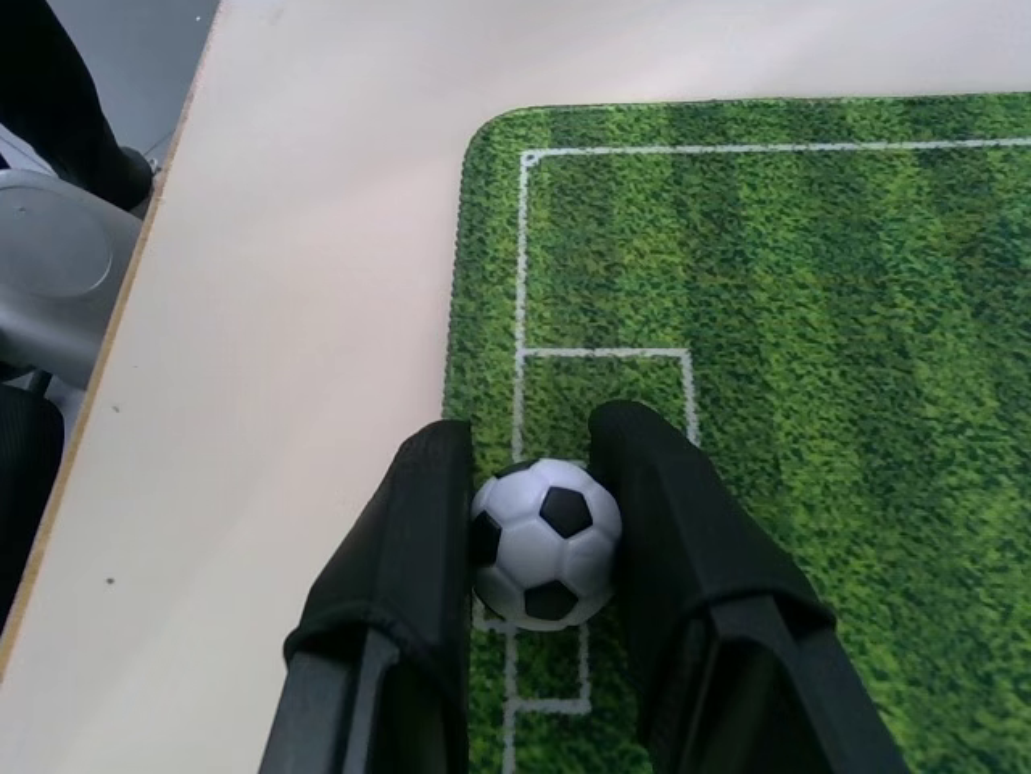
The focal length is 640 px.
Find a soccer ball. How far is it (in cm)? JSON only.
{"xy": [546, 544], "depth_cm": 7.7}
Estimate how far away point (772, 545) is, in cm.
6.5
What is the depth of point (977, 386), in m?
0.103
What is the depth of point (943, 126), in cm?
12.7
